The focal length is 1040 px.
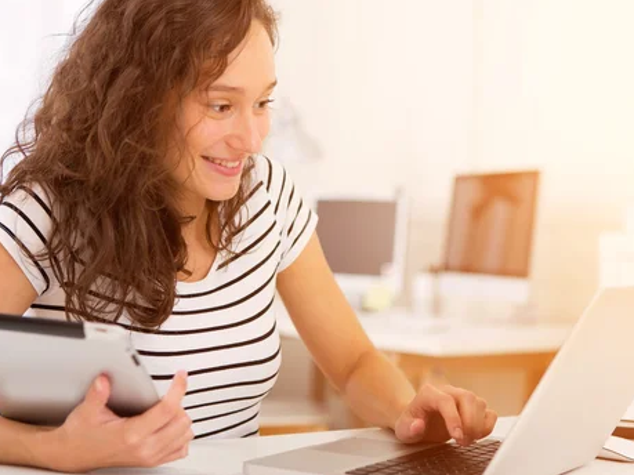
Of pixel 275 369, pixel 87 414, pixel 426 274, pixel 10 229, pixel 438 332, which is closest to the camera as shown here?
pixel 87 414

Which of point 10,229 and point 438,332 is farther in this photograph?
point 438,332

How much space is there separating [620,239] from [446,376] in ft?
3.00

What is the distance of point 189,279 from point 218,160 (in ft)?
0.64

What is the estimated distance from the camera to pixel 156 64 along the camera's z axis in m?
1.49

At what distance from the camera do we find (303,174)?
437 centimetres

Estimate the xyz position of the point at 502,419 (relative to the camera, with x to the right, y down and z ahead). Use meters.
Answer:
(0.28, 0.27, 1.57)

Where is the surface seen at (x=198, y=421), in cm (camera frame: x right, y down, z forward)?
(-18, 28, 156)

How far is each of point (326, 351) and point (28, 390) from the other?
2.43 feet

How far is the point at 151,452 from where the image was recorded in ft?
3.43

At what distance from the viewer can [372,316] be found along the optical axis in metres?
3.55

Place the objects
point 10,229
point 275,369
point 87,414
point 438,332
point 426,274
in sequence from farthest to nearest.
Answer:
1. point 426,274
2. point 438,332
3. point 275,369
4. point 10,229
5. point 87,414

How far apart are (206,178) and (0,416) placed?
0.49 m

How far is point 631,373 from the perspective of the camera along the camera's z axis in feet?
3.74

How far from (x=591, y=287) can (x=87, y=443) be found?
2676 mm

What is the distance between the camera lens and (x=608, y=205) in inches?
136

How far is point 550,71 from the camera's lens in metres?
3.63

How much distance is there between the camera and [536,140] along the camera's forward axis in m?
3.68

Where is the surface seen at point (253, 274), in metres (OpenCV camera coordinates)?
(-0.10, 0.06, 1.66)

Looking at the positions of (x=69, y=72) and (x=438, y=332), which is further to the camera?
(x=438, y=332)

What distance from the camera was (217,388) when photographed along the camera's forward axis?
5.11ft

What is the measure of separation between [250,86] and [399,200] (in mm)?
2212

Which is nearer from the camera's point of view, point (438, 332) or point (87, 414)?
point (87, 414)
